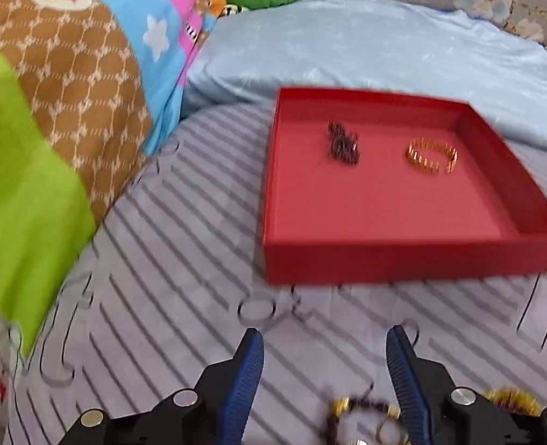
**distance from camera to the spot at <523, 93>, in mm? Roughly is fine. Digits only.**
436

**Which is further into the scene, the spot at <314, 391> or the spot at <361, 195>?**
spot at <361, 195>

**How far are the spot at <168, 27> and the spot at <523, 93> from each other, in mm? Roughly is fine. Digits only.**
587

**Report the depth value at the spot at <88, 69>. I need it in mm. Roughly is fine. Digits only.**
271

**Need to know if the spot at <168, 27> is further from the camera than the spot at <375, 200>. Answer yes or no.**
Yes.

**Work out how far the spot at <469, 235> is from the camera's viewpoint. I need it in mm. Roughly is fine. Digits only.**
251

**What's the spatial distance between the spot at <88, 69> and the spot at <469, 235>, in mm? Roughly is fine. Digits only.**
397

